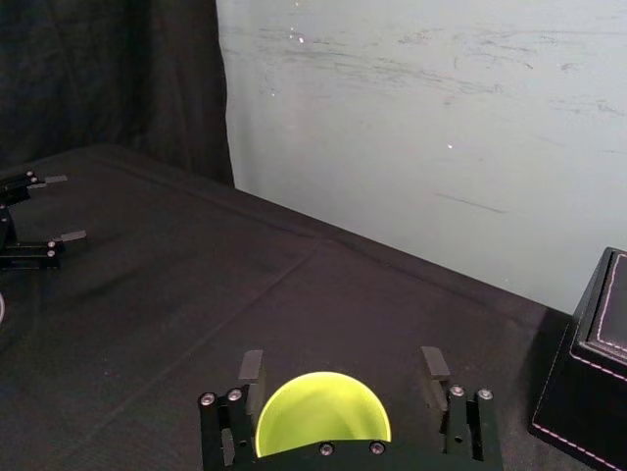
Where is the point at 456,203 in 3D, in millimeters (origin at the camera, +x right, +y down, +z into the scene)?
(243, -67, 674)

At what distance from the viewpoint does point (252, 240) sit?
1.597 feet

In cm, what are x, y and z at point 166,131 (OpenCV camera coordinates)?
(-33.5, -24.3, 85.2)

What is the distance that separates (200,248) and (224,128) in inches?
18.26

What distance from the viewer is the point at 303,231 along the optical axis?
50.5cm

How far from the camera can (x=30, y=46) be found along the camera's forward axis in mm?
638

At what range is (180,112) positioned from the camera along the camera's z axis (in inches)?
32.92

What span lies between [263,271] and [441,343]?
0.204 meters

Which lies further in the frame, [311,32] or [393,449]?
[311,32]

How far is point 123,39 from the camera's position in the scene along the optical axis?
28.38 inches

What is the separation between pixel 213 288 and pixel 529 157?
48.5cm

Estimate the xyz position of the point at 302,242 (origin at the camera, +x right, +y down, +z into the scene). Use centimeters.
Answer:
(-1.9, 0.1, 48.1)

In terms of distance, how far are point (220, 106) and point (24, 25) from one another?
0.344m

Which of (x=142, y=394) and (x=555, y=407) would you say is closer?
(x=555, y=407)

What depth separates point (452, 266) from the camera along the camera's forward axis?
0.738 meters

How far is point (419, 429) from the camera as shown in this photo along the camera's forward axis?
0.921 ft

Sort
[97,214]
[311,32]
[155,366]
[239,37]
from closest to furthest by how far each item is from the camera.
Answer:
[155,366], [97,214], [311,32], [239,37]

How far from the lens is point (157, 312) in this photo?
38.2cm

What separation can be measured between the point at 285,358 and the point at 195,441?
0.095m

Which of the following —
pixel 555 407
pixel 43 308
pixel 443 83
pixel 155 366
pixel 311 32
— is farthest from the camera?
pixel 311 32

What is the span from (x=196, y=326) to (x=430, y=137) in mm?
488

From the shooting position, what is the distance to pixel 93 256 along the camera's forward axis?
18.11 inches

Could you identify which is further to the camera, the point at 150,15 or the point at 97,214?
the point at 150,15
